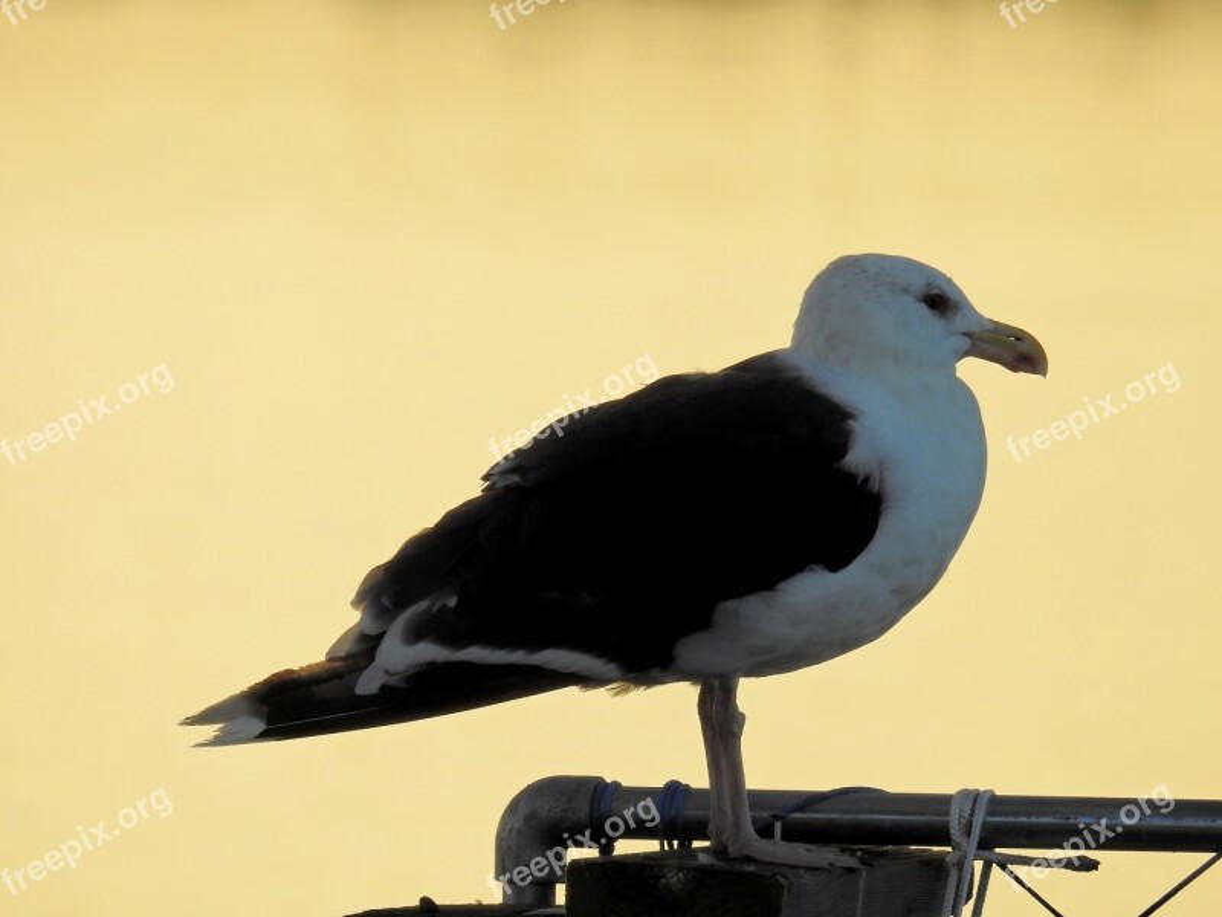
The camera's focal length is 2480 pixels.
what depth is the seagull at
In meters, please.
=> 1.54
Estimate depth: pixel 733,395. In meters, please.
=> 1.59
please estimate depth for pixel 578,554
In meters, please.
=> 1.54
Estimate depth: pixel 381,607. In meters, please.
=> 1.54
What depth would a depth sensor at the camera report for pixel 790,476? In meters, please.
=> 1.56
